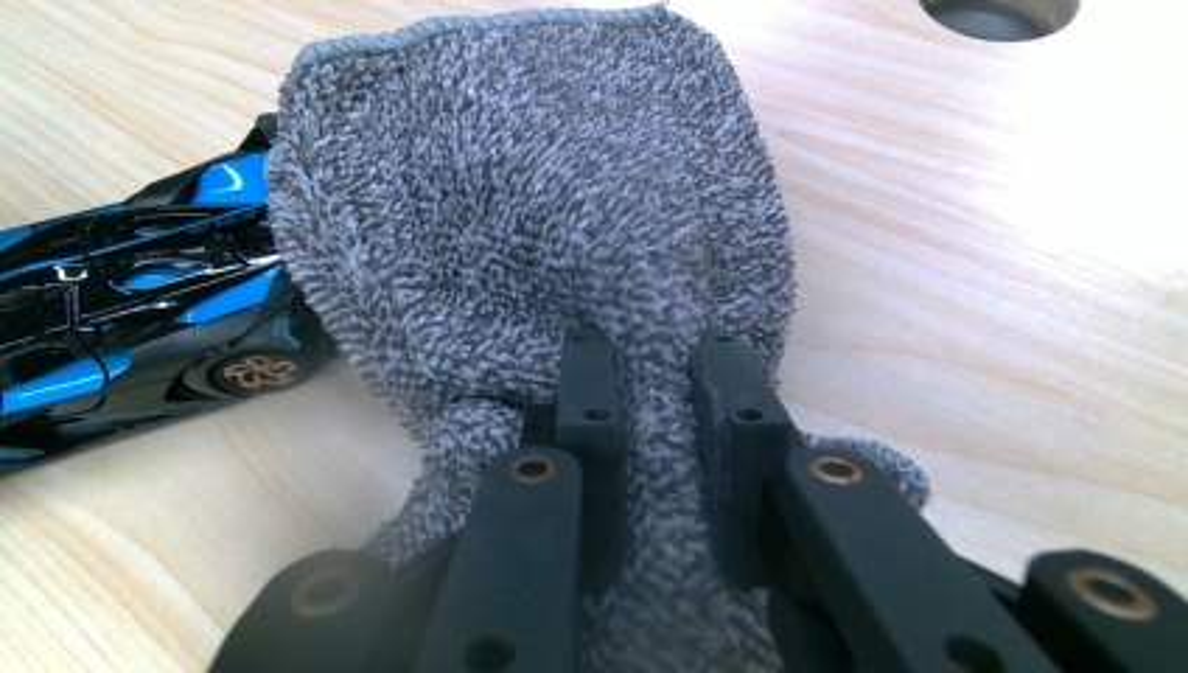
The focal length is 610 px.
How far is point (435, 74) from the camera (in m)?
0.123
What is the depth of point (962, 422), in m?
0.140
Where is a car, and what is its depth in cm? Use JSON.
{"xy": [127, 307], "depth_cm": 14.6}
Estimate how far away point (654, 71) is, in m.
0.135
